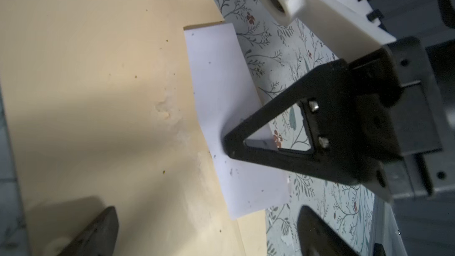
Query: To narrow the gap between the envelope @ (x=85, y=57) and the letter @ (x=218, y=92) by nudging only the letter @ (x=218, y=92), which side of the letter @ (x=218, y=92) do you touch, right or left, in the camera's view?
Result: right
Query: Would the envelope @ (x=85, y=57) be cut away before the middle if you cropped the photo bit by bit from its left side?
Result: yes
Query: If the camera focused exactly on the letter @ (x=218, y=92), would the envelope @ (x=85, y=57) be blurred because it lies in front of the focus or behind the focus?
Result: in front of the focus
